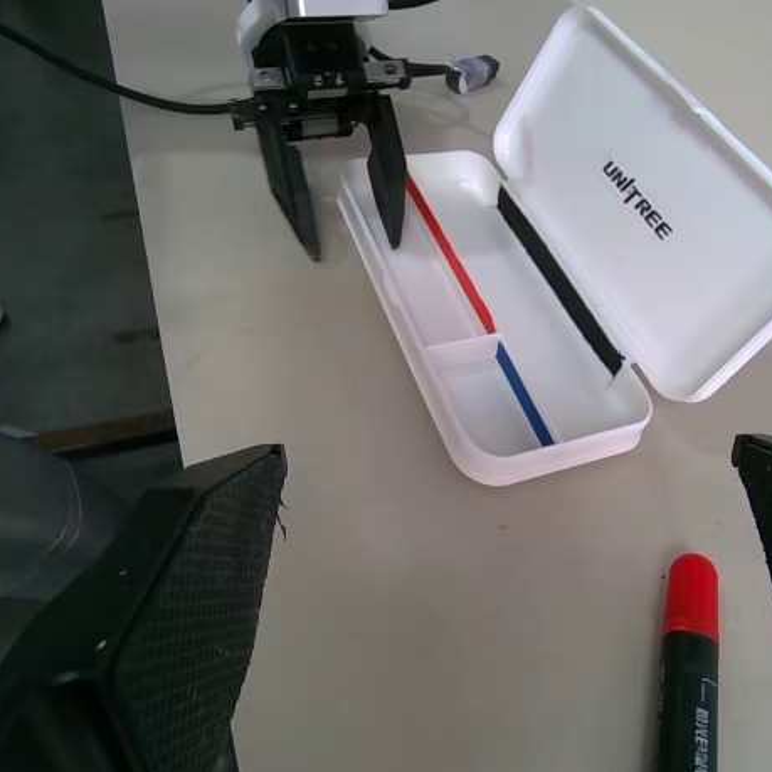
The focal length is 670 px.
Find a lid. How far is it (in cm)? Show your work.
Pixel: (683, 243)
Opposite edges: (570, 274), (720, 124)
Apparent size = √((720 - 570)² + (274 - 124)²) = 212 px
Real size ≈ 9.2 cm
Depth = focal length · real size / apparent size = 670 · 9.2 / 212 = 29.1 cm
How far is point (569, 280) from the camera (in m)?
0.314
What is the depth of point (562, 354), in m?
0.300
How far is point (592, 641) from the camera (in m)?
0.227
